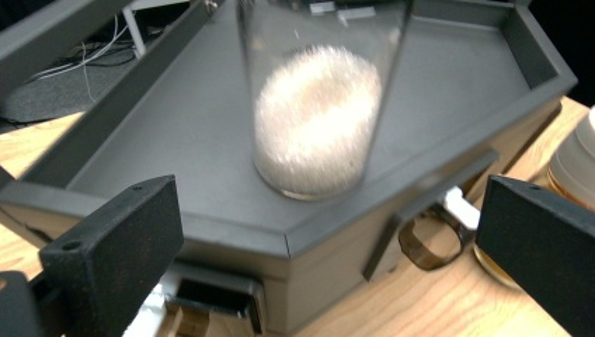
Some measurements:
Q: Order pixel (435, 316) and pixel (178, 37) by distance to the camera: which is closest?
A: pixel (435, 316)
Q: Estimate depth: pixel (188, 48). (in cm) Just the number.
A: 24.2
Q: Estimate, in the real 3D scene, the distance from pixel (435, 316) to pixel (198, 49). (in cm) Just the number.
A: 24.6
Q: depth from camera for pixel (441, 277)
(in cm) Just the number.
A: 18.5
